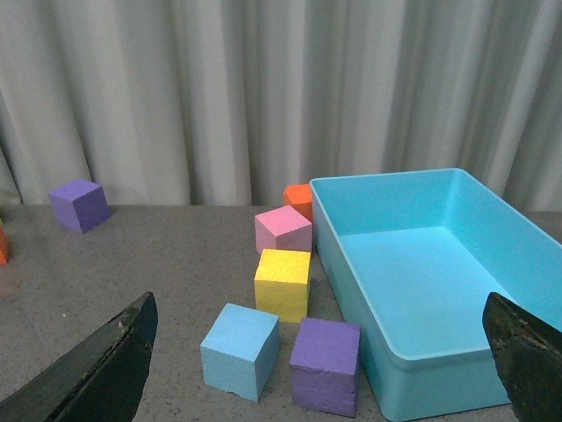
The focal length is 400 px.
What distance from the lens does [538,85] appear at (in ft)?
1.967

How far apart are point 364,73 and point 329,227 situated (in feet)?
0.971

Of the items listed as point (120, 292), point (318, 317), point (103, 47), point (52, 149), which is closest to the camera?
point (318, 317)

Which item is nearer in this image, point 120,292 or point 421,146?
point 120,292

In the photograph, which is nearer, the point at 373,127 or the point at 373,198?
the point at 373,198

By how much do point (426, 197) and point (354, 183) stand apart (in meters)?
0.122

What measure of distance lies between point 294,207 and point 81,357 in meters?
0.535

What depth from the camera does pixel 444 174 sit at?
60.3 cm

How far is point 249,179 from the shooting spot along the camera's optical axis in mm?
714

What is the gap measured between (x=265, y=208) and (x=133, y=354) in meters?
0.623

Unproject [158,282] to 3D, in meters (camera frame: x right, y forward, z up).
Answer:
(-0.164, 0.532, -0.096)

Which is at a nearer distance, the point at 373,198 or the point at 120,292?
the point at 120,292

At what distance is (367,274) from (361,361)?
0.521ft

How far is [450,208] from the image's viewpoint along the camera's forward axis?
62.3cm

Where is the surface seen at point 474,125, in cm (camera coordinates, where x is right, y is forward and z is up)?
(32.0, 65.6, 14.1)

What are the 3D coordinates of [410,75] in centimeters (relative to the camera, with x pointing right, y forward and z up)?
(20.6, 63.4, 21.6)

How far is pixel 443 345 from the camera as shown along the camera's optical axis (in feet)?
1.425

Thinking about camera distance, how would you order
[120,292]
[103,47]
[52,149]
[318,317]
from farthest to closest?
1. [52,149]
2. [103,47]
3. [120,292]
4. [318,317]

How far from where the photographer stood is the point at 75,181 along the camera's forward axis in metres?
0.671

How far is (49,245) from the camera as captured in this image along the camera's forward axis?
61.0 centimetres

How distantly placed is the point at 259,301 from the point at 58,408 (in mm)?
402

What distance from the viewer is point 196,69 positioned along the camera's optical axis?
62.1 cm

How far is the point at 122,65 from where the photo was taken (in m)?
0.586
